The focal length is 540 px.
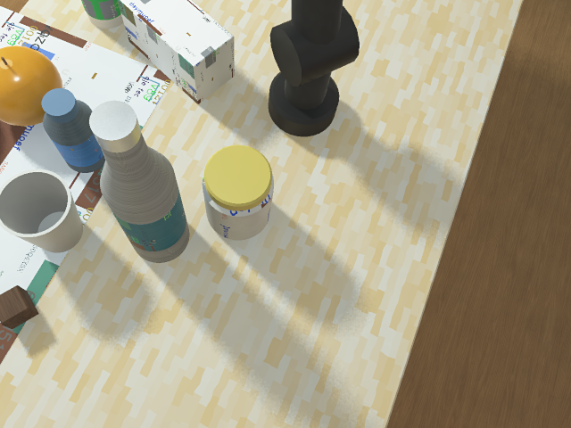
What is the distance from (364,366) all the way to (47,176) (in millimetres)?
355

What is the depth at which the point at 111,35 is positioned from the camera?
0.652 metres

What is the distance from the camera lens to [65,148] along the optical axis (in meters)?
0.532

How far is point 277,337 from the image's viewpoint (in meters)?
0.536

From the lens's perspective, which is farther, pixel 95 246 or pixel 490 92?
pixel 490 92

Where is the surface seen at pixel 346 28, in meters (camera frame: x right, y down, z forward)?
(0.058, -0.175, 0.506)

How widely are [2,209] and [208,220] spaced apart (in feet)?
0.633

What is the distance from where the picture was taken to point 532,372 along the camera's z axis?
4.151 feet

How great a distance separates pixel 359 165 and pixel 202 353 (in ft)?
0.884

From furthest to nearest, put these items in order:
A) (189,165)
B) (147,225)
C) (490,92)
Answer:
(490,92) → (189,165) → (147,225)

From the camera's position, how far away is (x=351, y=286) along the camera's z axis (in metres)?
0.561

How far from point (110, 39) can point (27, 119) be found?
15.5 cm

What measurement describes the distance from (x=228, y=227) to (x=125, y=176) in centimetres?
15.5

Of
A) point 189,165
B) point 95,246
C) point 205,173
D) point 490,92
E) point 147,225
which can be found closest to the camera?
point 147,225

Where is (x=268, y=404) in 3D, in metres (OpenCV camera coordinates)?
(-0.017, 0.182, 0.513)

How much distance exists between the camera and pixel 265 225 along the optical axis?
0.568 m

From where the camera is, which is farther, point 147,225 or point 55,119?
point 55,119

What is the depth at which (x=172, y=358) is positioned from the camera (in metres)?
0.521

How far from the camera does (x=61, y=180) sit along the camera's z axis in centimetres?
49.4

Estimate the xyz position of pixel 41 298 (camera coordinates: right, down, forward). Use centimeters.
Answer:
(-24.1, 8.3, 53.1)

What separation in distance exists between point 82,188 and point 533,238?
1.188 m

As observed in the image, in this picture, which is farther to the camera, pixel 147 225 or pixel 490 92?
pixel 490 92

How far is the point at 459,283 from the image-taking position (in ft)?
4.367
